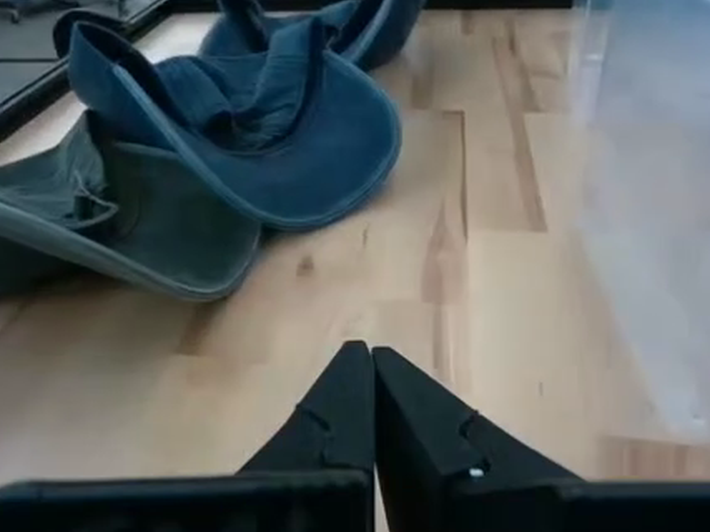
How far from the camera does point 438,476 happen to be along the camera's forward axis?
63 mm

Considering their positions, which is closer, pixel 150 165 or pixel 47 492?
pixel 47 492

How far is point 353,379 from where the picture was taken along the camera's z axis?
87mm

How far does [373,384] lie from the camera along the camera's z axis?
0.085 metres

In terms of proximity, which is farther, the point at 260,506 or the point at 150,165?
the point at 150,165

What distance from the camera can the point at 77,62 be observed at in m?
0.198

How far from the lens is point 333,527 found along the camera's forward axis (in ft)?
0.119

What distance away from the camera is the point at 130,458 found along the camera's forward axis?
0.168 metres

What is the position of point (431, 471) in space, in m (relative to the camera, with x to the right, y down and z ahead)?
(0.009, 0.025, 0.066)

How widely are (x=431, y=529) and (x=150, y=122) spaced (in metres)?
0.180

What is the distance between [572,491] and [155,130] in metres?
0.197

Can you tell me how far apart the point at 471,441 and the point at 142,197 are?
17.2 centimetres

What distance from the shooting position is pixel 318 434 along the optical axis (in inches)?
2.68

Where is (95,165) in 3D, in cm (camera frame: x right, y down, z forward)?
(-9.6, -3.7, 19.5)

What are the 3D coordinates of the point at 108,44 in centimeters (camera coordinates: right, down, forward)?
(-9.3, -8.4, 19.9)

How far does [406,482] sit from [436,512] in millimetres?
13

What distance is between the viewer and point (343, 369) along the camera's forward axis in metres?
0.091

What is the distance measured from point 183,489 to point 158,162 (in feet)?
0.609

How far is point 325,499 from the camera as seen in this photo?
0.036 metres
